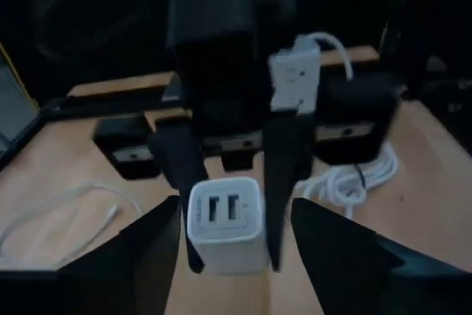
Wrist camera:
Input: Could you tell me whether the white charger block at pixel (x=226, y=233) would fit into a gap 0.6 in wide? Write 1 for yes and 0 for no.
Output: 0
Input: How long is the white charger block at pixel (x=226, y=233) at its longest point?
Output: 1.8 in.
